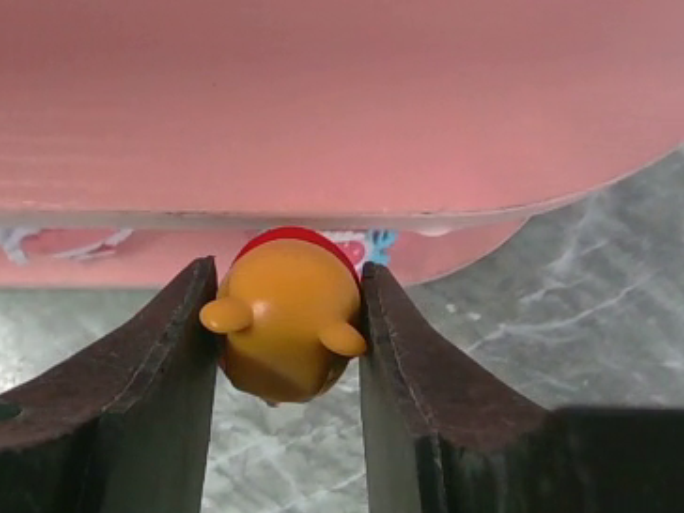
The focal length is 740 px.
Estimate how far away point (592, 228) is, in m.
0.340
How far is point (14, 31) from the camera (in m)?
0.151
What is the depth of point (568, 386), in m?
0.324
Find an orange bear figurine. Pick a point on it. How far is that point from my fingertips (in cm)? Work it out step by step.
Where the fingertips would meet: at (288, 279), depth ≈ 14.9 cm
Orange bear figurine: at (286, 305), depth ≈ 11.3 cm
Ahead = object depth − fingertip depth = 11.3 − 14.9 = -3.6 cm
Right of the fingertips ≈ 0.1 cm
Down from the fingertips ≈ -0.1 cm
Distance = √(ahead² + right² + down²) = √((-3.6)² + 0.1² + (-0.1)²) = 3.6 cm
